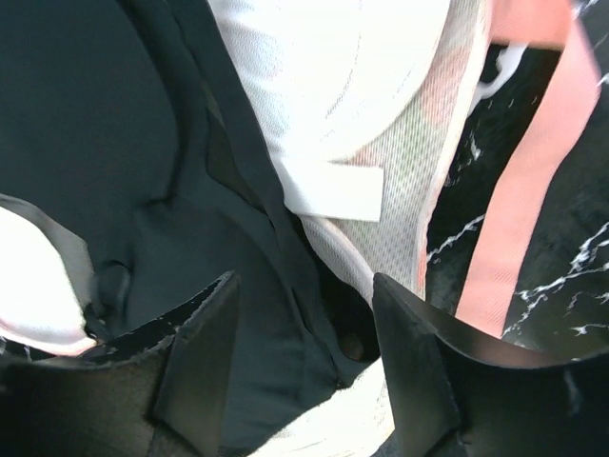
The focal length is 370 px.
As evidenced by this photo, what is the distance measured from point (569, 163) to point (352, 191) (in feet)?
0.298

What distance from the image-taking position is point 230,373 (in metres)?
0.176

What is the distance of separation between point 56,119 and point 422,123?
16.2cm

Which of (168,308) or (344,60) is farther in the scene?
(168,308)

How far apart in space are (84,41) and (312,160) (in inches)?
4.23

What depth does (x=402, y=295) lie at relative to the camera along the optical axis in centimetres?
11.4

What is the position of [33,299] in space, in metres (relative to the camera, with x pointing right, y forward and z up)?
(-0.207, 0.277, -0.050)

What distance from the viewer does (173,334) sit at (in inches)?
3.36

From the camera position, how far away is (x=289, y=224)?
0.547ft

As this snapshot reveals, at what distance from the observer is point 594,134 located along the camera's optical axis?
149 millimetres

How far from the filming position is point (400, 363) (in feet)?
0.341

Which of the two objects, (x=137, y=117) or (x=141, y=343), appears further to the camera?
(x=137, y=117)

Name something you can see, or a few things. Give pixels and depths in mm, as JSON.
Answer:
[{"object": "white label", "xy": [333, 191], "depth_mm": 163}, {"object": "bra", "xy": [324, 76], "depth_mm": 161}]

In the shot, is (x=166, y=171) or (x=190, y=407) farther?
(x=166, y=171)

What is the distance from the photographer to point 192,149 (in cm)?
17.0

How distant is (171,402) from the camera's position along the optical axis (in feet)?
0.250

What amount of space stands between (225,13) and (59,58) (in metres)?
0.078

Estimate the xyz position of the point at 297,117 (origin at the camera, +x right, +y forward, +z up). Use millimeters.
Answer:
(-5, 168, 52)
